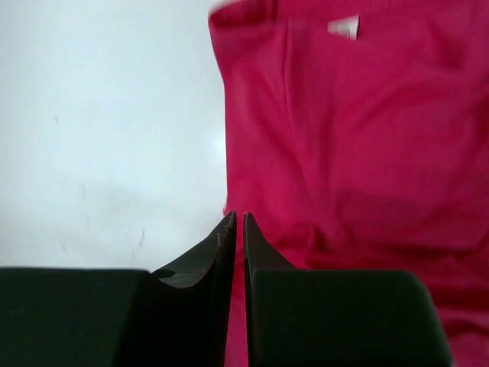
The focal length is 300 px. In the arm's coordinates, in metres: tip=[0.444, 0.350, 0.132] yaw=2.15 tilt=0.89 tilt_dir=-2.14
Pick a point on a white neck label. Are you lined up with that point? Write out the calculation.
White neck label: at (344, 27)
Where the gripper would land if it went straight down: (300, 197)
Offset right in the picture ~ 0.030 m
Offset up in the picture ~ 0.124 m
Picture right, in the arm's axes = (cos(yaw), sin(yaw)) = (cos(2.15), sin(2.15)) = (-0.547, 0.837)
Picture up, in the arm's axes = (-sin(yaw), cos(yaw)) = (-0.837, -0.547)
Move = offset right * picture right + offset up * picture up = 0.030 * (-0.547, 0.837) + 0.124 * (-0.837, -0.547) = (-0.120, -0.043) m
Goal = tip + move = (0.444, 0.350) + (-0.120, -0.043) = (0.324, 0.307) m
Distance to move = sqrt((-0.120)**2 + (-0.043)**2) = 0.127 m
Lined up (within 0.02 m)? 0.127 >= 0.02, so no
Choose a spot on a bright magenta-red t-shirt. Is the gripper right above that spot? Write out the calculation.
Bright magenta-red t-shirt: at (359, 138)
Where the gripper would land if it went straight down: (300, 197)
Offset right in the picture ~ 0.043 m
Offset up in the picture ~ 0.045 m
Picture right, in the arm's axes = (cos(yaw), sin(yaw)) = (cos(2.15), sin(2.15)) = (-0.547, 0.837)
Picture up, in the arm's axes = (-sin(yaw), cos(yaw)) = (-0.837, -0.547)
Move = offset right * picture right + offset up * picture up = 0.043 * (-0.547, 0.837) + 0.045 * (-0.837, -0.547) = (-0.061, 0.011) m
Goal = tip + move = (0.444, 0.350) + (-0.061, 0.011) = (0.383, 0.361) m
Distance to move = sqrt((-0.061)**2 + 0.011**2) = 0.062 m
Lined up (within 0.02 m)? 0.062 >= 0.02, so no
